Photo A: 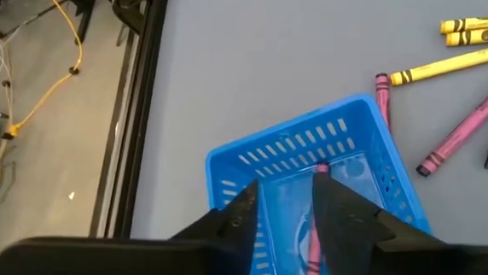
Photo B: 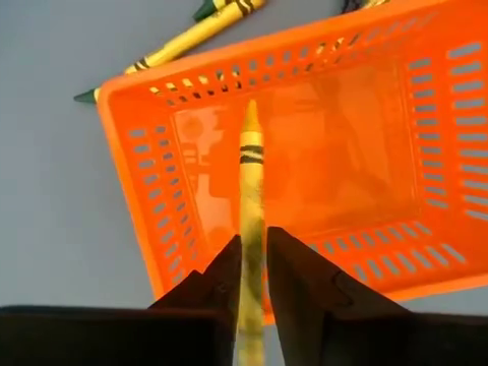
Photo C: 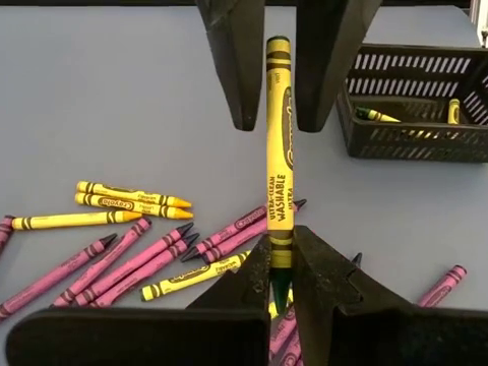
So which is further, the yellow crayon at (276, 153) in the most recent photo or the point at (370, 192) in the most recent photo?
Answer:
the point at (370, 192) in the most recent photo
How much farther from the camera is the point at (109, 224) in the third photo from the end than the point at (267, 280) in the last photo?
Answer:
7.9 inches
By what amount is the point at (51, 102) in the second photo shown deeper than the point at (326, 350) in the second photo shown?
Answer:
4.6 inches
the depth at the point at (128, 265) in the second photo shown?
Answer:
7.8 inches
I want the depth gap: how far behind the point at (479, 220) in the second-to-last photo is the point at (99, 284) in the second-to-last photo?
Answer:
2.1 inches
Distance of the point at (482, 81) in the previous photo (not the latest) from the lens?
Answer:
5.1 inches
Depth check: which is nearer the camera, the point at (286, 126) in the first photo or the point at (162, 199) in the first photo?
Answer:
the point at (286, 126) in the first photo
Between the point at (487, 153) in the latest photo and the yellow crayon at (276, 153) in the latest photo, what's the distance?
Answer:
10.0 inches
